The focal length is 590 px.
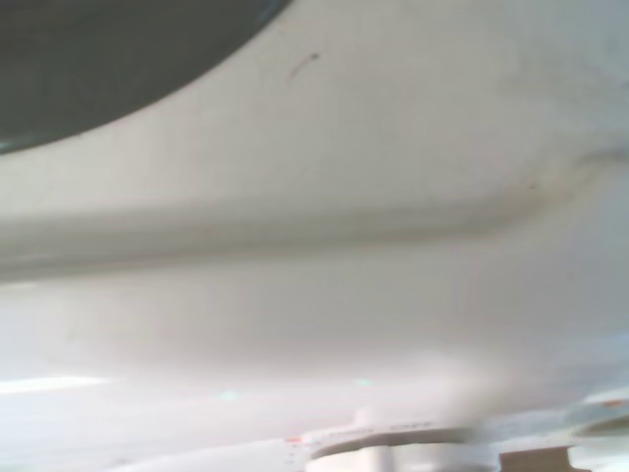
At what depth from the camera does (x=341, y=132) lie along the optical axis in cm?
10.7

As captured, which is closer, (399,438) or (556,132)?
(556,132)

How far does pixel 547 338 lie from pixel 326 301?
0.038 meters

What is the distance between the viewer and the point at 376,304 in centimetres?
9.6

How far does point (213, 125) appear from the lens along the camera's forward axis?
4.19 inches

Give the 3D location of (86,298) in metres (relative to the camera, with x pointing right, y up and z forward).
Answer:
(-0.037, -0.009, 0.094)

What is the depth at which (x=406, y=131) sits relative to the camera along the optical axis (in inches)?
4.23

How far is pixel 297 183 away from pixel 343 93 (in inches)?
0.72

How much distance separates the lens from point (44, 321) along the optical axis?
0.093m

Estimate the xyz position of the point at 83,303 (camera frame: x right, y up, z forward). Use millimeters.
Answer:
(-38, -10, 94)

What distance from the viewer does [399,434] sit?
13.2 cm

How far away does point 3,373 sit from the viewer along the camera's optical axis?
9.4 centimetres

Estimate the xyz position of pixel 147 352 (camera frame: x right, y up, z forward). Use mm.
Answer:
(-28, -18, 95)

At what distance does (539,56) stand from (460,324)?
0.169 ft

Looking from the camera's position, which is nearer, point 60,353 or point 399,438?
point 60,353

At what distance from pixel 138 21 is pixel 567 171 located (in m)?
0.080

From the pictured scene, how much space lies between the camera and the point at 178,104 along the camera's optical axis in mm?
106

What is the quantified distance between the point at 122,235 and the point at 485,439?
0.316ft

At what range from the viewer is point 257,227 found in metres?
0.106
